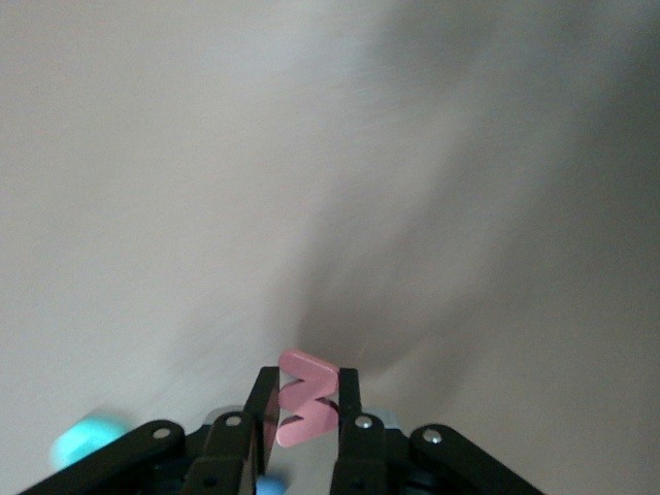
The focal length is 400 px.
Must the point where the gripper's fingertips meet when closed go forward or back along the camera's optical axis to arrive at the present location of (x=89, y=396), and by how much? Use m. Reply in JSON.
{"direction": "forward", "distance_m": 0.019}

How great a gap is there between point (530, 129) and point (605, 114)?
30mm

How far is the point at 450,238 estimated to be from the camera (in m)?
0.169

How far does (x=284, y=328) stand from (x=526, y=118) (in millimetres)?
135

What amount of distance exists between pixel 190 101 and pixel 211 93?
0.033ft

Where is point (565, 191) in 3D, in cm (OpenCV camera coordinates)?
(9.6, -2.5, 16.5)

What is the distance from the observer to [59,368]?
0.602 feet

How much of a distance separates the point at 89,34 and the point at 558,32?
19.6 centimetres

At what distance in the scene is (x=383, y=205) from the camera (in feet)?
0.555

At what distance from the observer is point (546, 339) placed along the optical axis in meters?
0.170

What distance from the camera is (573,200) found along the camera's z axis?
6.49 inches

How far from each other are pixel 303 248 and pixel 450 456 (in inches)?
3.89

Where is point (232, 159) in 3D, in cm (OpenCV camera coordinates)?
(-4.3, -4.0, 17.1)

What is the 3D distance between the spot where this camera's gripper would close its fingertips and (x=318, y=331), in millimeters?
30

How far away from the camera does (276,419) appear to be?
15.2 centimetres

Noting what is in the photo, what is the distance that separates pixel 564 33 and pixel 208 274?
0.585 ft

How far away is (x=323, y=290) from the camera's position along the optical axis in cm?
17.3

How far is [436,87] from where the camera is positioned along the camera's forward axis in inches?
6.45

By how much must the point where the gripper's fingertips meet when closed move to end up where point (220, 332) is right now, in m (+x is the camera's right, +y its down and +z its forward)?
(-0.040, -0.026, 0.013)

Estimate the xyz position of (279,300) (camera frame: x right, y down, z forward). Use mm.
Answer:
(-23, 21, 175)

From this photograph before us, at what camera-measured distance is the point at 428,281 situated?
0.560 feet

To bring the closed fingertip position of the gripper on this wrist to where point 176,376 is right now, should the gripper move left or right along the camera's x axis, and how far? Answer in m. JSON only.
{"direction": "left", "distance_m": 0.061}
